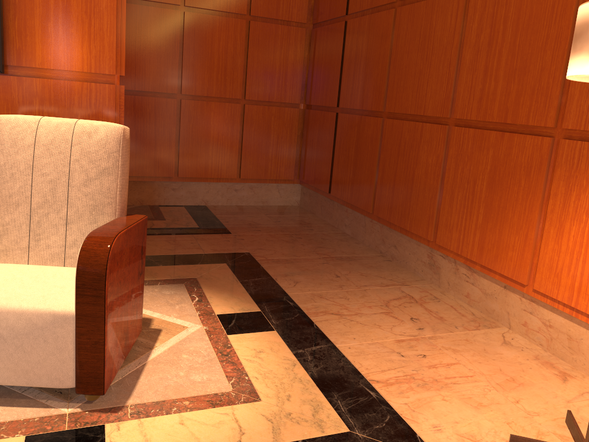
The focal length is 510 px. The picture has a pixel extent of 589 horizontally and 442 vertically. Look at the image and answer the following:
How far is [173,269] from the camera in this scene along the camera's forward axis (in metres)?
3.25

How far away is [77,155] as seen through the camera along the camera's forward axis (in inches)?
81.9

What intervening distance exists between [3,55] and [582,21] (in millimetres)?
2375

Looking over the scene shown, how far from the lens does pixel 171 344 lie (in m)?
2.29

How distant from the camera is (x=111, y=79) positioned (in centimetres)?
261

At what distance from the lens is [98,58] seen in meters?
2.55

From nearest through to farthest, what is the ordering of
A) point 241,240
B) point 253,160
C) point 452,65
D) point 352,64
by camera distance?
1. point 452,65
2. point 241,240
3. point 352,64
4. point 253,160

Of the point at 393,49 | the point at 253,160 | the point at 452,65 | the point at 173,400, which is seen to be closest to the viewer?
the point at 173,400

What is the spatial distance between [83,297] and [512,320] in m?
2.17

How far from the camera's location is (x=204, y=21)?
4.79 meters

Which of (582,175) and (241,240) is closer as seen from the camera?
(582,175)

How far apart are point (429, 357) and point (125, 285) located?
1408 millimetres

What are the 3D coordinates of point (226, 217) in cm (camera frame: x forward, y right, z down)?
(475, -64, 16)

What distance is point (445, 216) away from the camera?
10.5ft

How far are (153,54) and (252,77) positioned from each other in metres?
0.96

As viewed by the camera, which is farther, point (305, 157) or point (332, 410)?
point (305, 157)

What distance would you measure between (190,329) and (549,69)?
214cm

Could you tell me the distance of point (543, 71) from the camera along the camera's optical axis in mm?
2507

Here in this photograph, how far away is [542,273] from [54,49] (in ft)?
8.61

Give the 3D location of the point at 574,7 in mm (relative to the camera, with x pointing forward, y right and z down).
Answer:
(2348, 1289, -888)

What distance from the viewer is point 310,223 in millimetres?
4802

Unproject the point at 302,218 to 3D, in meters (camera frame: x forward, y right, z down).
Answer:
(4.99, 0.08, 0.17)

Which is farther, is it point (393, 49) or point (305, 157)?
point (305, 157)
